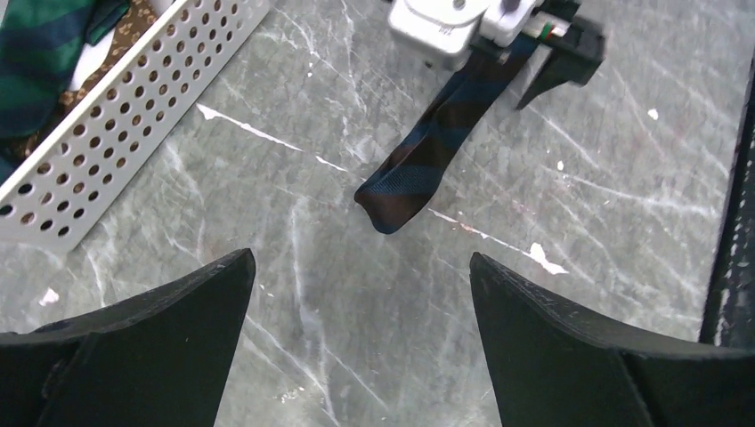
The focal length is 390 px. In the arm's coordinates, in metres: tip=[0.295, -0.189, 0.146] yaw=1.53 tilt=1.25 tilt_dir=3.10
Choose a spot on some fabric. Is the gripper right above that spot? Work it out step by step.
Fabric: pixel (394, 193)
Where the gripper would land: (365, 306)
Offset right in the image ≈ 0.018 m
Offset up in the image ≈ 0.071 m
Image right, in the arm's axes = (cos(yaw), sin(yaw)) = (cos(1.53), sin(1.53)) = (0.041, 0.999)
Image up, in the arm's axes = (-sin(yaw), cos(yaw)) = (-0.999, 0.041)
Move = offset right × image right + offset up × image up = 0.018 × (0.041, 0.999) + 0.071 × (-0.999, 0.041) = (-0.070, 0.021) m
Goal = tip + move = (0.295, -0.189) + (-0.070, 0.021) = (0.225, -0.168) m
Distance to move = √((-0.070)² + 0.021²) = 0.073 m
Lined up (within 0.02 m)? 0.073 ≥ 0.02, so no
